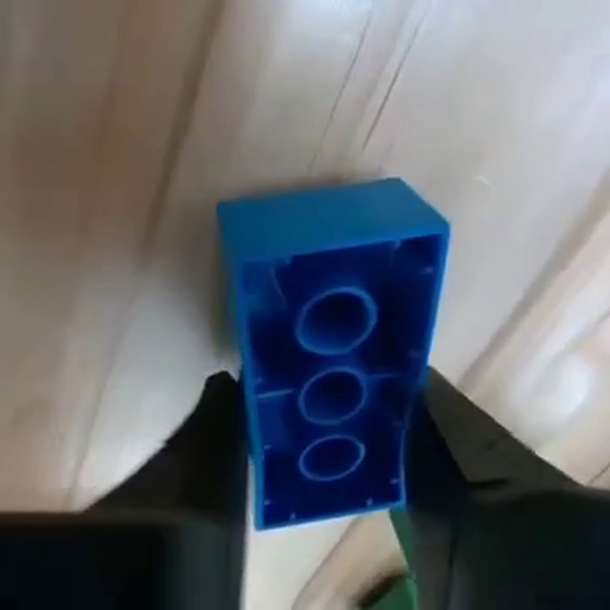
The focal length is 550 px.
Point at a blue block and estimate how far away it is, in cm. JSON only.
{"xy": [332, 251], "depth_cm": 8.5}
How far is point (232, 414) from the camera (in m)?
0.087
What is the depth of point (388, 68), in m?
0.091
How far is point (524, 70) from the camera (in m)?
0.094
